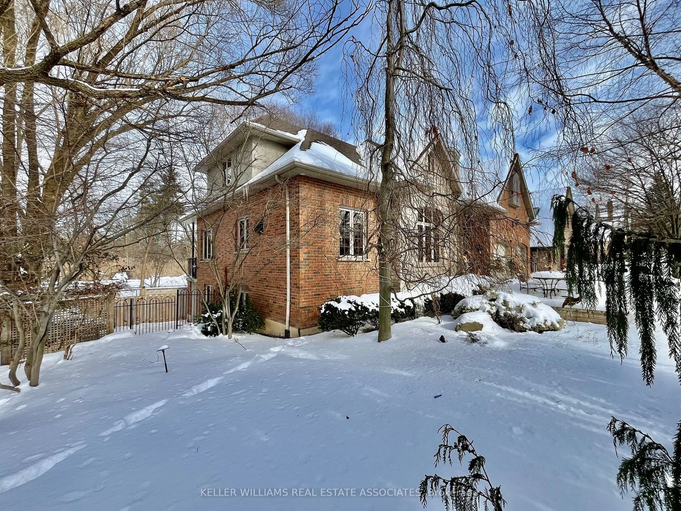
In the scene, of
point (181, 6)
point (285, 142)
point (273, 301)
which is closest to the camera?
point (181, 6)

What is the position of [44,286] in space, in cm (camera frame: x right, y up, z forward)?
(-456, -48, 440)

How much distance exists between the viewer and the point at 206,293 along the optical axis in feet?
36.9

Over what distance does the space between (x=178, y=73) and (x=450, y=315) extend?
28.0 ft

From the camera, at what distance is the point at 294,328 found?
24.4ft

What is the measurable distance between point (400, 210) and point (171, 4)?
4.20 m

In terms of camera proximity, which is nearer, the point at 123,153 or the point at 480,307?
the point at 123,153

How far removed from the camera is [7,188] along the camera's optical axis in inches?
165

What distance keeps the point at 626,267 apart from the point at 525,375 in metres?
3.51

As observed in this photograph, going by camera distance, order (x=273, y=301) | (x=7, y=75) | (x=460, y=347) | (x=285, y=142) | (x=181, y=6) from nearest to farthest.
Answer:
(x=7, y=75) → (x=181, y=6) → (x=460, y=347) → (x=273, y=301) → (x=285, y=142)

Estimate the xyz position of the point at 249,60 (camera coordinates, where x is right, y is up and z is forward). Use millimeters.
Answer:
(-918, 1971, 2907)

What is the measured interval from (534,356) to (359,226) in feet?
15.2

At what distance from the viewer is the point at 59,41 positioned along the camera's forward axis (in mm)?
3567

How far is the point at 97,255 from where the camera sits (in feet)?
19.6

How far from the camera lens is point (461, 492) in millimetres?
1294

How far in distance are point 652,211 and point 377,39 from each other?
14.4ft

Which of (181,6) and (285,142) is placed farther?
(285,142)

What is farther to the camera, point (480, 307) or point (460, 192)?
point (480, 307)

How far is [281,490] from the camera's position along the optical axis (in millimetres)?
2090

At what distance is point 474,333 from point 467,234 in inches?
89.9

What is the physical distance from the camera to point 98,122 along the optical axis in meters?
4.24

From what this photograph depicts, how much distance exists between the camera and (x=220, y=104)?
3120 millimetres

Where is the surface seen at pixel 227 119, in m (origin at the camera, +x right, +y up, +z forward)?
(-2.64, 3.19, 6.72)
